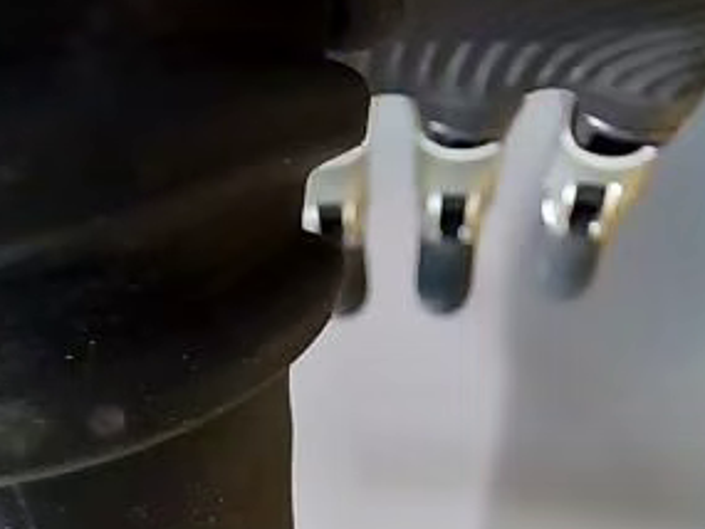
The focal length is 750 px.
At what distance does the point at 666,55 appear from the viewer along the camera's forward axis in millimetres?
103

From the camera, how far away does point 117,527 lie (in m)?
0.072

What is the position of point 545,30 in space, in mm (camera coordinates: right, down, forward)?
(23, -28, 98)

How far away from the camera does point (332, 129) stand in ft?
0.233

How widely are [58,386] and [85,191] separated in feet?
0.057

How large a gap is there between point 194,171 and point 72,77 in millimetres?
11

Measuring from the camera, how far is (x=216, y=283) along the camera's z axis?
0.068 meters

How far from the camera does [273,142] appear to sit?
0.065 metres

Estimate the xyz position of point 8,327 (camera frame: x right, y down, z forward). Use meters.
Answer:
(-0.028, 0.005, 0.061)

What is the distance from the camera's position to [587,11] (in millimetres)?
94

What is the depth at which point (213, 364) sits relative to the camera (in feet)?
0.220

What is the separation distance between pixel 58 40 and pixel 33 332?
23mm

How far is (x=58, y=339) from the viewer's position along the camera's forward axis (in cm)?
6.2

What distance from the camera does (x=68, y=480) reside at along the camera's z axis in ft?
0.225

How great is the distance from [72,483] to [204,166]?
3.3 cm

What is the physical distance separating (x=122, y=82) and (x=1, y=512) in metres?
0.042

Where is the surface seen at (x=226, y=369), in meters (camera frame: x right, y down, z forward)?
(-0.012, 0.010, 0.068)
